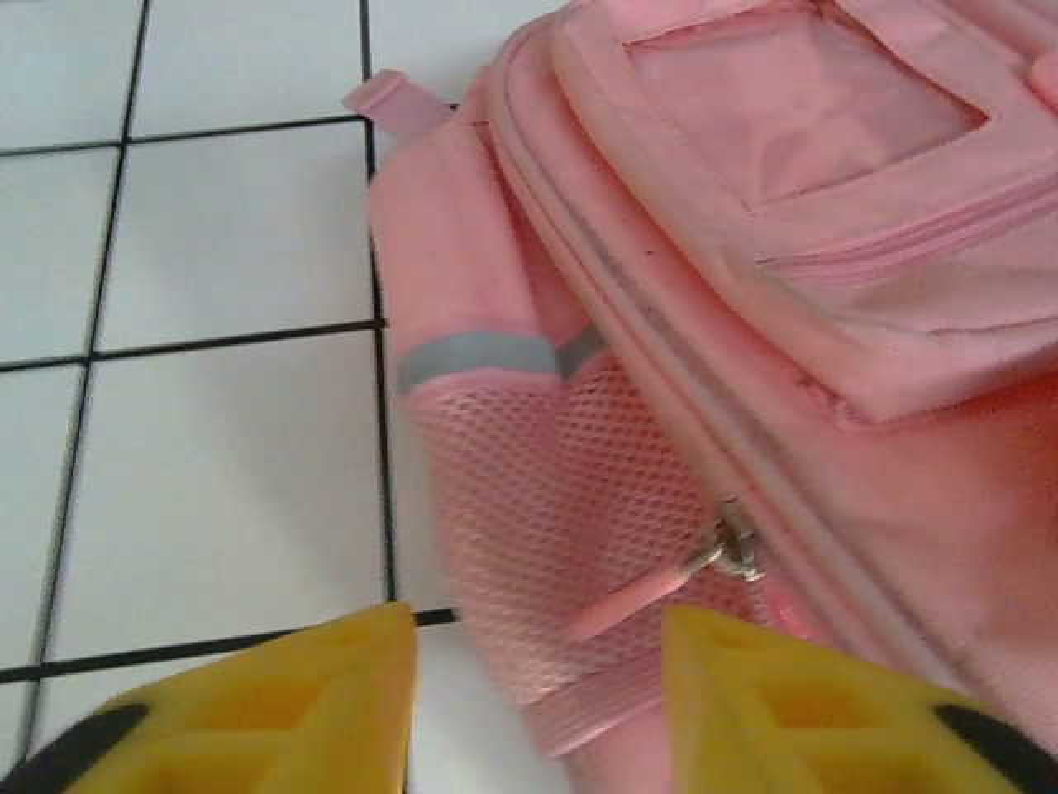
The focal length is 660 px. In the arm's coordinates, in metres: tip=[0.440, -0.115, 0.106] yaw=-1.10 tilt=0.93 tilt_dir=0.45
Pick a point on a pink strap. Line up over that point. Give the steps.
Pink strap: at (394, 103)
Going straight down, the gripper lands at: (529, 671)
Offset right in the image ~ -0.056 m
Offset up in the image ~ 0.221 m
Image right, in the arm's axes = (cos(yaw), sin(yaw)) = (cos(-1.10), sin(-1.10)) = (0.454, -0.891)
Image up, in the arm's axes = (-sin(yaw), cos(yaw)) = (0.891, 0.454)
Move = offset right * image right + offset up * image up = -0.056 * (0.454, -0.891) + 0.221 * (0.891, 0.454) = (0.171, 0.150) m
Target = tip + move = (0.440, -0.115) + (0.171, 0.150) = (0.611, 0.035) m
Distance to move = sqrt(0.171**2 + 0.150**2) = 0.227 m
Lined up before moving (within 0.02 m)? 0.227 >= 0.02, so no
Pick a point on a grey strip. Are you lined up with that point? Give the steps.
Grey strip: at (523, 356)
Going straight down, the gripper lands at: (529, 671)
Offset right in the image ~ -0.002 m
Offset up in the image ~ 0.075 m
Image right, in the arm's axes = (cos(yaw), sin(yaw)) = (cos(-1.10), sin(-1.10)) = (0.454, -0.891)
Image up, in the arm's axes = (-sin(yaw), cos(yaw)) = (0.891, 0.454)
Move = offset right * image right + offset up * image up = -0.002 * (0.454, -0.891) + 0.075 * (0.891, 0.454) = (0.066, 0.036) m
Target = tip + move = (0.440, -0.115) + (0.066, 0.036) = (0.506, -0.079) m
Distance to move = sqrt(0.066**2 + 0.036**2) = 0.075 m
Lined up (within 0.02 m)? 0.075 >= 0.02, so no
